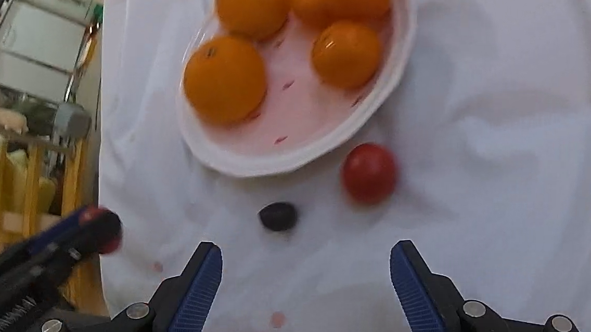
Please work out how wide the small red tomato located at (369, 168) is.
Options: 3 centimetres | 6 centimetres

3 centimetres

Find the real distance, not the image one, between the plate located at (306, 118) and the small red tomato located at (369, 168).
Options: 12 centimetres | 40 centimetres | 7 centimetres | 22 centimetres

7 centimetres

